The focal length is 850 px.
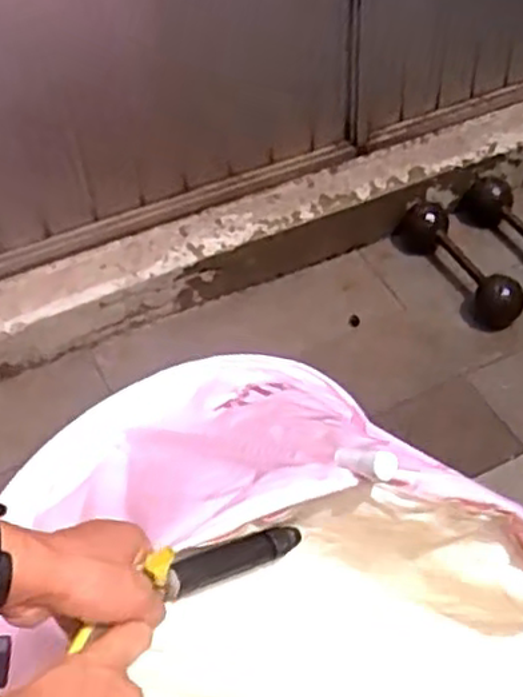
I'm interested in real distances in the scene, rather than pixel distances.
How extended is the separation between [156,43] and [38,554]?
1.107 meters

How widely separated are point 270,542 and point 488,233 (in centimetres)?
132.2

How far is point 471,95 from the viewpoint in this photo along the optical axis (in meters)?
1.881

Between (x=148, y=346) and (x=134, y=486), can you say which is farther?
(x=148, y=346)

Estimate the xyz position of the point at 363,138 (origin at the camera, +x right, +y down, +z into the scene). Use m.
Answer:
(0.218, -0.438, 1.809)

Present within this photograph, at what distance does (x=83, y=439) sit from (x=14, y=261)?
24.87 inches

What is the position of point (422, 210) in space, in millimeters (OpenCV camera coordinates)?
(339, -286, 1778)

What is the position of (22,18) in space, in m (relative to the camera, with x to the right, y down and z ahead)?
(-0.349, -0.485, 1.340)

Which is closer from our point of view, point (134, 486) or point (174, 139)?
point (134, 486)

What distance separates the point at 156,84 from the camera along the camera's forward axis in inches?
58.58

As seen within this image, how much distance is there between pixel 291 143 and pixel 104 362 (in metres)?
0.560

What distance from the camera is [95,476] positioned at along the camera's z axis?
109.3 centimetres

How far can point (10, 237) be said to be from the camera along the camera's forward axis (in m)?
1.616

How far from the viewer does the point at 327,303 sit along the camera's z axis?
1707 millimetres

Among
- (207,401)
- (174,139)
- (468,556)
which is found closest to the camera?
(468,556)

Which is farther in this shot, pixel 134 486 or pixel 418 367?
pixel 418 367

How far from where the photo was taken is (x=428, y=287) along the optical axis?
175.8cm

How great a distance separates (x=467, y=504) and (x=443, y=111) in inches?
53.94

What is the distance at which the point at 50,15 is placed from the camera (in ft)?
4.419

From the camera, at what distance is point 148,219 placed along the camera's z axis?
1.699 m

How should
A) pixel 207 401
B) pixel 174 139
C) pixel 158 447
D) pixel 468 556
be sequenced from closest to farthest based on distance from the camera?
pixel 468 556 → pixel 158 447 → pixel 207 401 → pixel 174 139

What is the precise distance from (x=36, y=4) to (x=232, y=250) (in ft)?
1.813

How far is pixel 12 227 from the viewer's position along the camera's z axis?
160.6 centimetres
